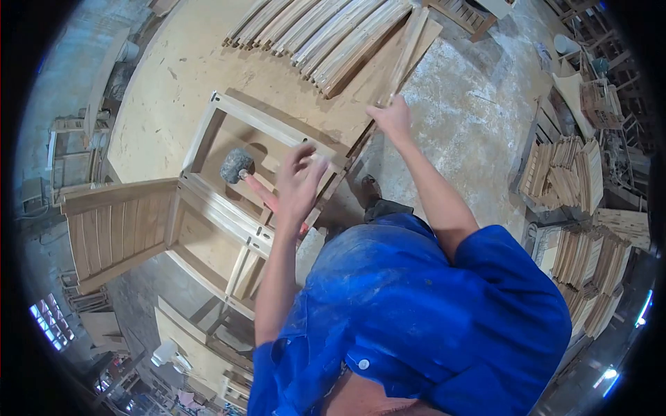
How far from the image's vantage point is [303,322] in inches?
10.87

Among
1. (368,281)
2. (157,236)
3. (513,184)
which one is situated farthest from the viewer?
(513,184)

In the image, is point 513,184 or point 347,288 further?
point 513,184

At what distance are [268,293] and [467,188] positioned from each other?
4.689 feet

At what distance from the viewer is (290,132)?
19.41 inches

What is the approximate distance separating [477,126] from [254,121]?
4.693 feet

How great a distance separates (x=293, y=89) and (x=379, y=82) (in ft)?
0.76

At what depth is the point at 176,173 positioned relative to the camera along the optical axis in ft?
1.92

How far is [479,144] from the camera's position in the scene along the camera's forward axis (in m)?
1.23

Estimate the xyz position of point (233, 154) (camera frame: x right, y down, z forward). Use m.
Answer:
(-0.273, -0.125, 0.493)

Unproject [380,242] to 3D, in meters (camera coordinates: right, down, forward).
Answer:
(0.070, 0.068, 0.357)

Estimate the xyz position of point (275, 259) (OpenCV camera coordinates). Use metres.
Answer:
(-0.112, 0.100, 0.355)

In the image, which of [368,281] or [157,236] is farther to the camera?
[157,236]

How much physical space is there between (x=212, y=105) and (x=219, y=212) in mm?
316

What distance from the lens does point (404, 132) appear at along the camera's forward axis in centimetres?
41.4

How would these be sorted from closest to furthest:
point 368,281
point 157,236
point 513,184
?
point 368,281, point 157,236, point 513,184

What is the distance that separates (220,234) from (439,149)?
4.365 feet

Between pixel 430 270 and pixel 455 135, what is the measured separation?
132.8cm

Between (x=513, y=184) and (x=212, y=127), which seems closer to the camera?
(x=212, y=127)

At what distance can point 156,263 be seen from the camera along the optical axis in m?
1.56

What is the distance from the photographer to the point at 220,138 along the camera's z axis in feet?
1.82

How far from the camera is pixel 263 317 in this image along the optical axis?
0.35 metres

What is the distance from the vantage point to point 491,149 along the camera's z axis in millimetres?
1227
